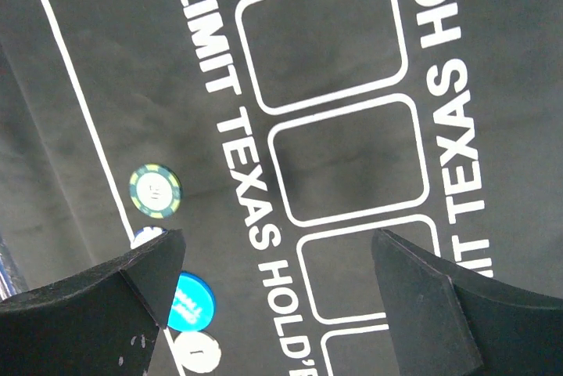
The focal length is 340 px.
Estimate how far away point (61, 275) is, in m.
0.284
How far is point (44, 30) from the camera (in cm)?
23.2
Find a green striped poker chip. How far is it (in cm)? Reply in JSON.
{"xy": [155, 189], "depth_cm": 24.6}
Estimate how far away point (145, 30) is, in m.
0.220
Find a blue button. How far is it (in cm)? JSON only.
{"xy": [192, 309], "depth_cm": 26.3}
